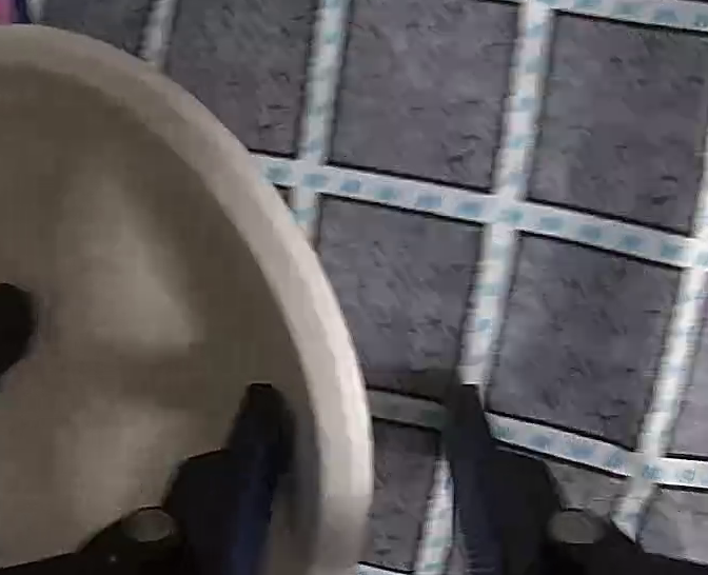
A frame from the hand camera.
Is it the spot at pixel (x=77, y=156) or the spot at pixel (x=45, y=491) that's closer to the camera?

The spot at pixel (x=77, y=156) is nearer the lens.

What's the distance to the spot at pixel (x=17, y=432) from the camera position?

Close to 5.9 inches.

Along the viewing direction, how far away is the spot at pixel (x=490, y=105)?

About 5.5 inches from the camera.

